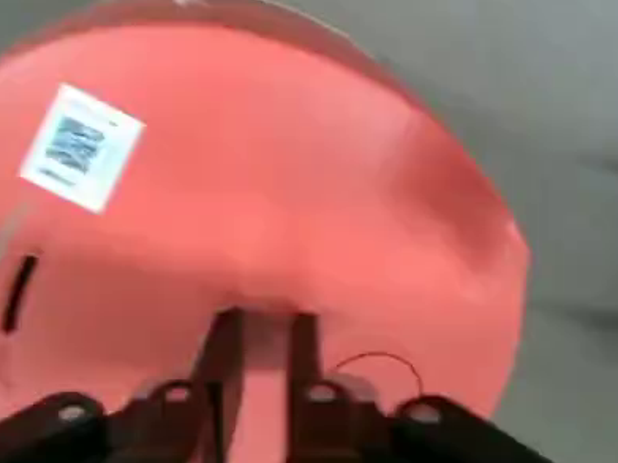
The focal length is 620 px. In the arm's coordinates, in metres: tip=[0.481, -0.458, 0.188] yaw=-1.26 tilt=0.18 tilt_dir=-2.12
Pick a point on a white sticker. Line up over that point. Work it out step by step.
White sticker: pixel (86, 138)
Going straight down, the gripper lands at: (268, 340)
Offset right in the image ≈ -0.041 m
Offset up in the image ≈ 0.054 m
Image right, in the arm's axes = (cos(yaw), sin(yaw)) = (cos(-1.26), sin(-1.26)) = (0.306, -0.952)
Image up, in the arm's axes = (-sin(yaw), cos(yaw)) = (0.952, 0.306)
Move = offset right × image right + offset up × image up = -0.041 × (0.306, -0.952) + 0.054 × (0.952, 0.306) = (0.039, 0.056) m
New position = tip + move = (0.481, -0.458) + (0.039, 0.056) = (0.520, -0.402) m
Distance to move = √(0.039² + 0.056²) = 0.068 m
Already lined up (within 0.02 m)? 0.068 ≥ 0.02, so no
